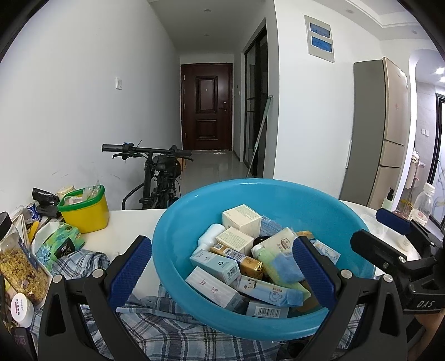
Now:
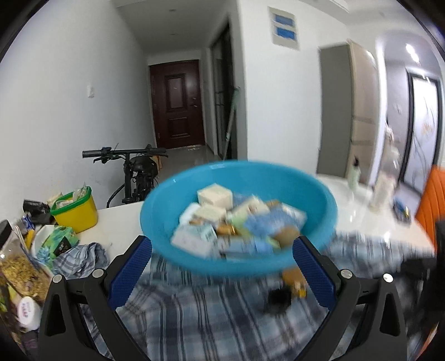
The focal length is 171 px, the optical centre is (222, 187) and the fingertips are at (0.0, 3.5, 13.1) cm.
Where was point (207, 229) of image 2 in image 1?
[231, 265]
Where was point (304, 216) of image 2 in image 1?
[337, 255]
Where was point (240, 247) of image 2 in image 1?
[268, 294]
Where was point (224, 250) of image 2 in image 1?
[248, 293]
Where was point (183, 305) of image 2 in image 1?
[190, 341]
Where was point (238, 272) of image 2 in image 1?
[258, 335]
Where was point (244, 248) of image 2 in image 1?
[272, 296]
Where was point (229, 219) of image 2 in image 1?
[256, 251]
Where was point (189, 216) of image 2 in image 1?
[211, 240]
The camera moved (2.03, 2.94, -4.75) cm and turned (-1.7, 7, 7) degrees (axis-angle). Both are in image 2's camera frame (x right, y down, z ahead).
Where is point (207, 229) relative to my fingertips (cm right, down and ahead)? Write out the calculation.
In image 1: (231, 265)
Lens distortion: too large to triangulate
Depth ≈ 25.9 cm
Right of the camera ≈ -2.2 cm
Down from the camera ≈ 6.5 cm
Offset = (right, down, depth) - fingertips = (-2.2, 6.5, 25.9) - (0.0, 3.5, 13.1) = (-2.2, 3.0, 12.8) cm
If I closed now, would that point be between the fingertips? no
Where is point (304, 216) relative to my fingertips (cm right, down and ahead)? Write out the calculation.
In image 1: (337, 255)
Lens distortion: too large to triangulate
Depth ≈ 29.6 cm
Right of the camera ≈ 15.7 cm
Down from the camera ≈ 5.5 cm
Offset = (right, down, depth) - fingertips = (15.7, 5.5, 29.6) - (0.0, 3.5, 13.1) = (15.7, 2.0, 16.5) cm
If I closed now, would that point be between the fingertips? no
